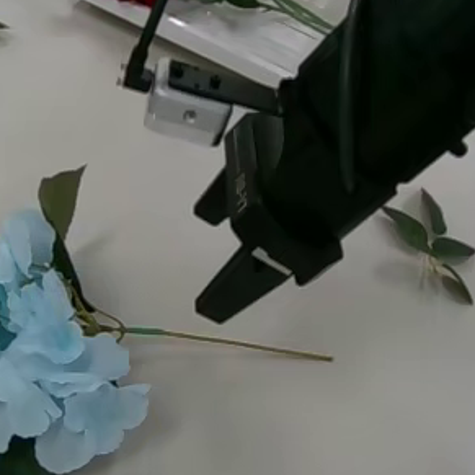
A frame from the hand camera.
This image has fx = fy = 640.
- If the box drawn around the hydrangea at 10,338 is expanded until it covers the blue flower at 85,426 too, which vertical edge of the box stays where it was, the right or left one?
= left
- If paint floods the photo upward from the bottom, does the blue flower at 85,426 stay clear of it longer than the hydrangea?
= no
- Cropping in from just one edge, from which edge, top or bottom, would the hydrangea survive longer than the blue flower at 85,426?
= bottom
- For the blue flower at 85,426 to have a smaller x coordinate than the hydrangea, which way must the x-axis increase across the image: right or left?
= left
